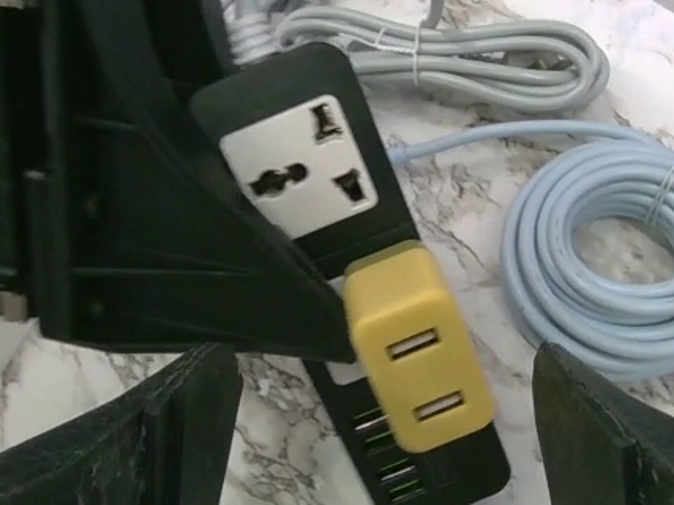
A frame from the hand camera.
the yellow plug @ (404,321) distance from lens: 16.1 cm.
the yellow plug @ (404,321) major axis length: 5.4 cm.
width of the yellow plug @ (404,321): 2.6 cm.
